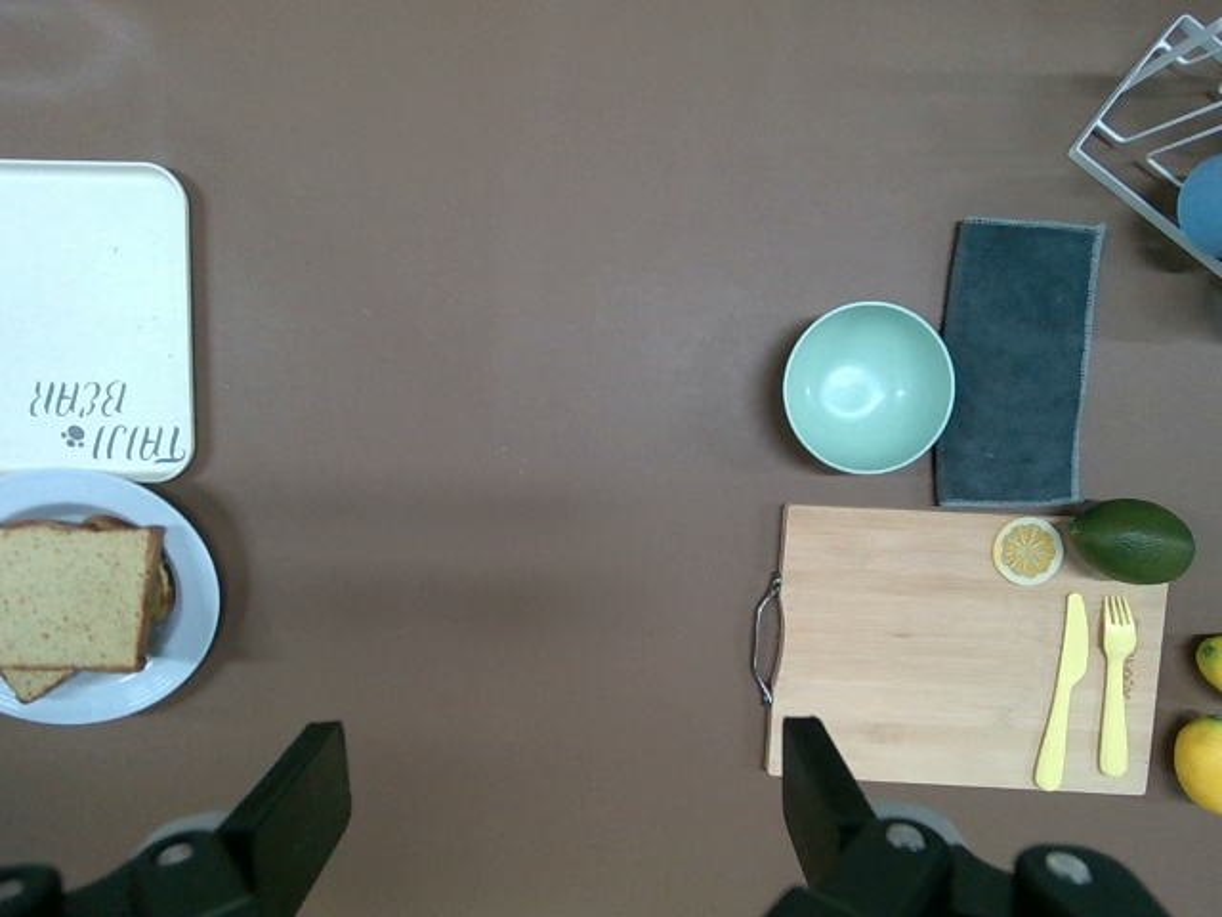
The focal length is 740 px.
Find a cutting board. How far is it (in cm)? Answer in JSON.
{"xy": [923, 658], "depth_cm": 62.5}
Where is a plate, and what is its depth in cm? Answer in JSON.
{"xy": [31, 495], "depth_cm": 61.5}
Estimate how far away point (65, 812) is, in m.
0.66
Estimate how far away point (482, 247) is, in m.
0.61
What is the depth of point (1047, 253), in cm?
60.3
